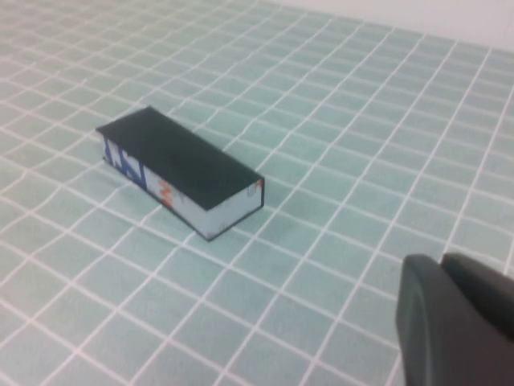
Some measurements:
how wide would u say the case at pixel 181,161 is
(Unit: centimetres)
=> About 7 cm.
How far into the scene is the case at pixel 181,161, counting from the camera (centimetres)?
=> About 45 cm.
